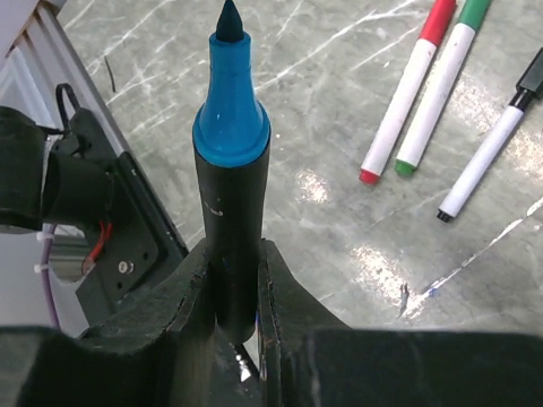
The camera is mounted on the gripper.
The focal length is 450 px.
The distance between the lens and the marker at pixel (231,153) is 3.4 inches.
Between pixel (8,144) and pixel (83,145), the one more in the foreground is pixel (8,144).
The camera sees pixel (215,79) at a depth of 3.2 inches.
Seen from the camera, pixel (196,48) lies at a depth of 15.3 inches.
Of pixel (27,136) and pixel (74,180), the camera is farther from pixel (74,180).
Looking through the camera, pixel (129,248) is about 15.1 inches away.
